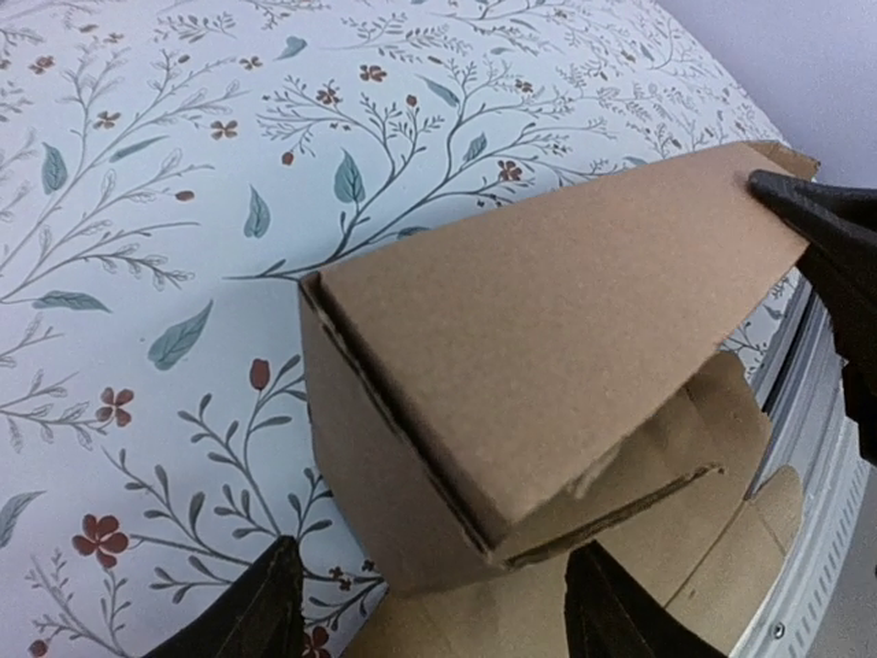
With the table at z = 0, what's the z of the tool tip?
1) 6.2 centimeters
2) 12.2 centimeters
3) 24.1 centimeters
1
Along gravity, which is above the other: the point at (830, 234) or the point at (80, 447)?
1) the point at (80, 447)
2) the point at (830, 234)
2
